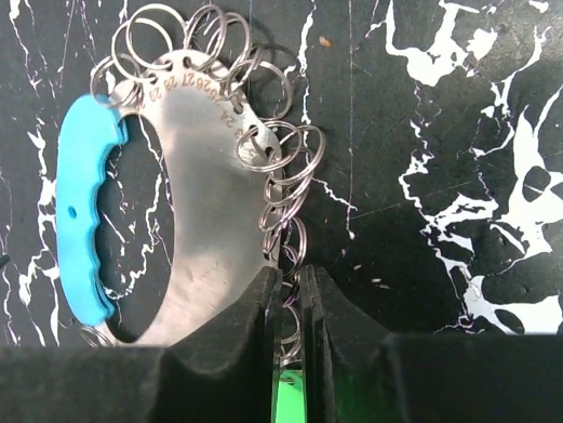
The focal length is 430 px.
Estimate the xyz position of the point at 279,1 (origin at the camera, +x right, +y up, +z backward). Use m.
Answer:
(-0.001, 0.068, -0.140)

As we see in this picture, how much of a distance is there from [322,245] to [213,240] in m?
0.047

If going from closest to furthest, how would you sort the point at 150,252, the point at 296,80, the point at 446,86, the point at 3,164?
the point at 446,86 < the point at 296,80 < the point at 150,252 < the point at 3,164

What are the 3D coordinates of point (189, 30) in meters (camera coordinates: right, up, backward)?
(-0.034, 0.066, -0.158)

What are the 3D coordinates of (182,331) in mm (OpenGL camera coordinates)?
(-45, -54, -194)

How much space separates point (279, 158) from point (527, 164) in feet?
0.253

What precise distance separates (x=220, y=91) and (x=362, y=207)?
65mm

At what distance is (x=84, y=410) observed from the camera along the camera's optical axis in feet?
0.101

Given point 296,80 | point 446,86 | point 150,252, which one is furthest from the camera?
point 150,252

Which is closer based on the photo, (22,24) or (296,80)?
(296,80)

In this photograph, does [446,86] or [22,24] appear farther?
[22,24]

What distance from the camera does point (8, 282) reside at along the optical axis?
0.263m

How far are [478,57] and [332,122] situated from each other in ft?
0.154

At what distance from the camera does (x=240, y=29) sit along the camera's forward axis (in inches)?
5.85

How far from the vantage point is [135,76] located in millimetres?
176

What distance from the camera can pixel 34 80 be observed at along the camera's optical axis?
20.8 centimetres

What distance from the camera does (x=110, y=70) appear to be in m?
0.182

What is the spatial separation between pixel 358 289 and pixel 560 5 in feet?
0.331

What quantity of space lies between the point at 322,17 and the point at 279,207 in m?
0.064

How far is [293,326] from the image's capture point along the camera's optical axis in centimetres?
16.6

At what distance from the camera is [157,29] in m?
0.166

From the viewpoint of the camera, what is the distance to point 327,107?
5.49 inches

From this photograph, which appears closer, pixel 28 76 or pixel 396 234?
pixel 396 234
